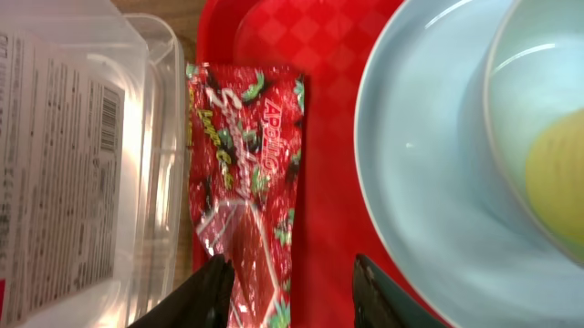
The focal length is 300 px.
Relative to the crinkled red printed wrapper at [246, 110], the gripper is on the right.
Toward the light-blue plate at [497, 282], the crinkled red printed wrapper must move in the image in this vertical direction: down.
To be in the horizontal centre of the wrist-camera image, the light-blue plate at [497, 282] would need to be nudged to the left.
